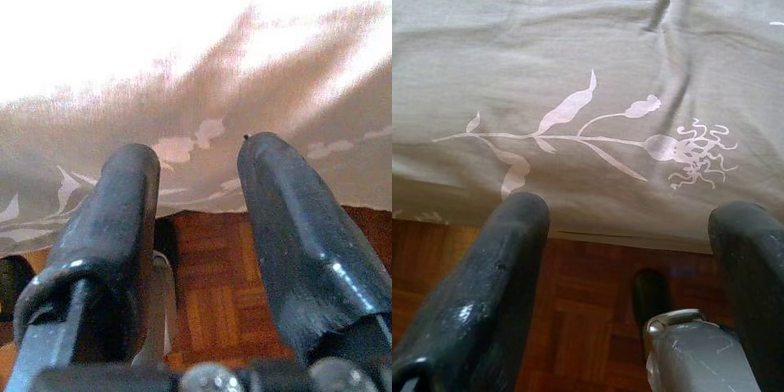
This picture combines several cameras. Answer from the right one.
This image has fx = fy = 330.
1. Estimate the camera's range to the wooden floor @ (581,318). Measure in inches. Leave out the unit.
27.2
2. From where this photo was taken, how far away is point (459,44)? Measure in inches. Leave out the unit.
12.4
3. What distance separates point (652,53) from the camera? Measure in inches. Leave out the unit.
11.0
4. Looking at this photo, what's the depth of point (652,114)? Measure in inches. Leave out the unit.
10.8
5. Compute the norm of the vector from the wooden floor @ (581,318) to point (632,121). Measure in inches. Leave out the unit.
20.8
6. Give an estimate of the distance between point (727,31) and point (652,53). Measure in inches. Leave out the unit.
2.6
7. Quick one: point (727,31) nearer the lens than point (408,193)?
Yes
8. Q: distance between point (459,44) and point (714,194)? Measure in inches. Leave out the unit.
10.7
